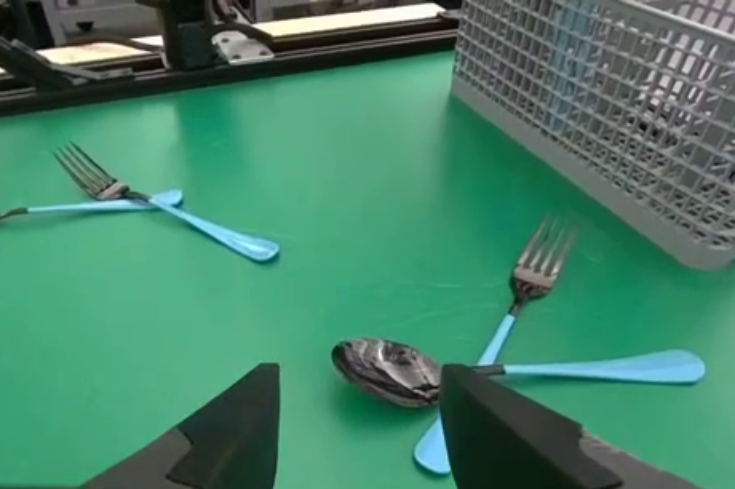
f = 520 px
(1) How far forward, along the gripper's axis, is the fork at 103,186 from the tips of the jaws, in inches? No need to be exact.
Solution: 12 in.
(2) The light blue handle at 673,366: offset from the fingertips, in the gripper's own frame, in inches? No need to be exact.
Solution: Right: 7 in, down: 3 in, forward: 6 in.
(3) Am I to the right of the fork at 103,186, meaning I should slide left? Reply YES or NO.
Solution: YES.
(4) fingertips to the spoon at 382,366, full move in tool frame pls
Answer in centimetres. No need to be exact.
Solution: Right: 2 cm, down: 7 cm, forward: 13 cm.
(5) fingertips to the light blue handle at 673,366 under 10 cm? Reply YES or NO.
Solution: NO.
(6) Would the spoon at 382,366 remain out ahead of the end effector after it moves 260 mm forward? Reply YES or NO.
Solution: NO.
